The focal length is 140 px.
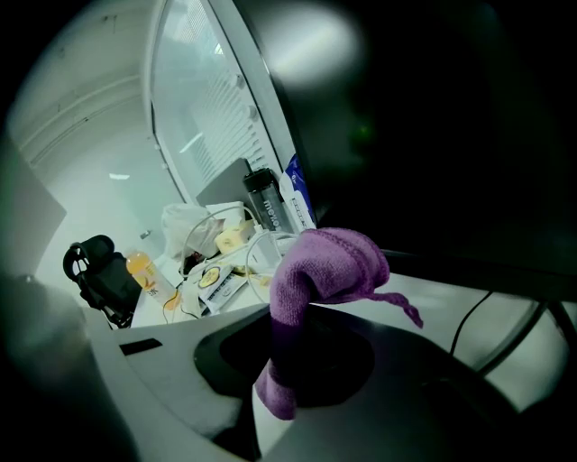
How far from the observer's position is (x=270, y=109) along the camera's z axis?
224 mm

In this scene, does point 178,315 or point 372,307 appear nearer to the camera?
point 372,307

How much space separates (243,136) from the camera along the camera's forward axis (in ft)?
1.007

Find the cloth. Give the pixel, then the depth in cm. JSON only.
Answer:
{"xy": [329, 264], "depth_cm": 7.6}

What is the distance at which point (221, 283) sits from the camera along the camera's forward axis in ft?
0.867

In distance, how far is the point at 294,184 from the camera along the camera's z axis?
0.228 meters

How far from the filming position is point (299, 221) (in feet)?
0.905

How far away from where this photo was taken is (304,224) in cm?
26.4

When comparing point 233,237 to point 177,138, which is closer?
point 233,237

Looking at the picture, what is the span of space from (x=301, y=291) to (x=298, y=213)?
7.86 inches

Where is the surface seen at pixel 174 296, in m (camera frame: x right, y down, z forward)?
(-0.308, 0.168, 0.284)

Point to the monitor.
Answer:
(434, 135)

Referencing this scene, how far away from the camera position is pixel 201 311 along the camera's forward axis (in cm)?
22.6

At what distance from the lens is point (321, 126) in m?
0.066

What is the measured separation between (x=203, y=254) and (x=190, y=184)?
82.8 centimetres

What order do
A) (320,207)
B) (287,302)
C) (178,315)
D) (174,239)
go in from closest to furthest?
(287,302) < (320,207) < (178,315) < (174,239)

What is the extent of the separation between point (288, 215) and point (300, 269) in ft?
0.915

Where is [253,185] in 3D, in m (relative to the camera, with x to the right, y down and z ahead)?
(-0.080, -0.111, 0.295)

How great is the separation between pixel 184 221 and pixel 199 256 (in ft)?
0.441
